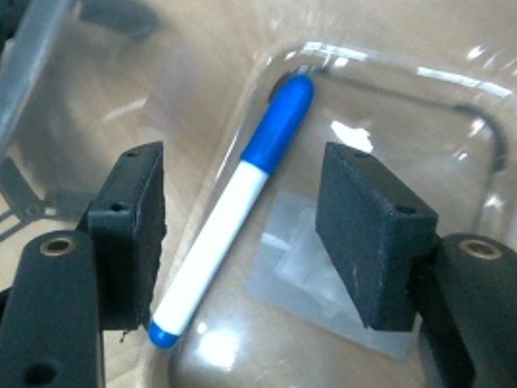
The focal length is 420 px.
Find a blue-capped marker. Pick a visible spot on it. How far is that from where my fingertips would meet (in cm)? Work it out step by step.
Where the fingertips would meet: at (234, 183), depth ≈ 11.2 cm
Blue-capped marker: at (271, 139), depth ≈ 18.8 cm
Forward = object depth − fingertip depth = 18.8 − 11.2 = 7.6 cm
Right of the fingertips ≈ 2.3 cm
Down from the fingertips ≈ -1.5 cm
Total distance = √(forward² + right² + down²) = √(7.6² + 2.3² + (-1.5)²) = 8.1 cm
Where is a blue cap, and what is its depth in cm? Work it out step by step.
Position in the image: (285, 114)
Opposite edges: (256, 165), (305, 76)
Size in the image = √((305 − 256)² + (165 − 76)²) = 102 px
Physical size ≈ 4.8 cm
Depth = focal length × physical size ÷ size in the image = 420 × 4.8 ÷ 102 = 19.8 cm
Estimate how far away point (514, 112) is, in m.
0.18
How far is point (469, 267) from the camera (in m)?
0.06
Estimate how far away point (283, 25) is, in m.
0.21
